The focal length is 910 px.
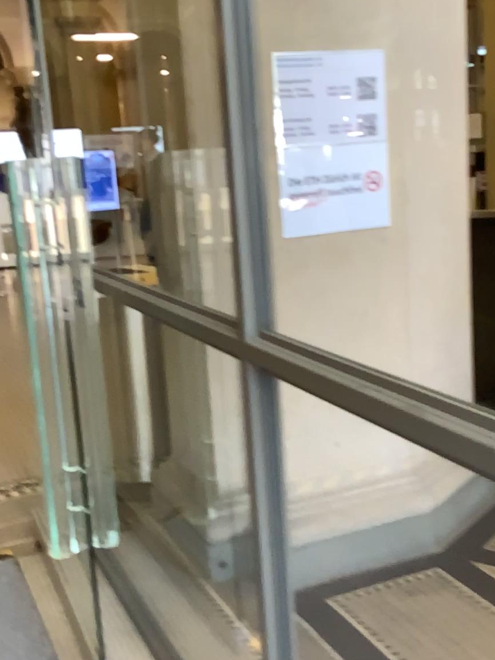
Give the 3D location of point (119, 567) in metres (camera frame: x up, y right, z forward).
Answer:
(-0.89, -0.48, 3.43)

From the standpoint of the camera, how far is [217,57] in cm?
168

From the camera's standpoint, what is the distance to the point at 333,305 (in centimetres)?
322

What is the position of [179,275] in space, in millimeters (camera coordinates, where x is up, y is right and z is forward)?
(202, -255, 3381)

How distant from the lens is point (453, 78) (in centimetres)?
339

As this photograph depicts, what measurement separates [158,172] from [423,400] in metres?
2.29

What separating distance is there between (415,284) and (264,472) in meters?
1.77

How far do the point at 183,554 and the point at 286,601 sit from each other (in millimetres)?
1812

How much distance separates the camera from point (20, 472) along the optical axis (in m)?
4.58

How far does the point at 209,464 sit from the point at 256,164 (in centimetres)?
209

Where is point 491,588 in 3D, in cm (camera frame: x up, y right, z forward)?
(-90, 85, 315)

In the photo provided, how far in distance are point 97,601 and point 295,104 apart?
1841 mm

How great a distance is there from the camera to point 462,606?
3.03 metres

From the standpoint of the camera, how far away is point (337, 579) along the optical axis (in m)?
3.24

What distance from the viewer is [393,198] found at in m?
3.27

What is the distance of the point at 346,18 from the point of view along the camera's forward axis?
3.05 m

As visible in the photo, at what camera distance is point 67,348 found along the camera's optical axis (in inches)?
103
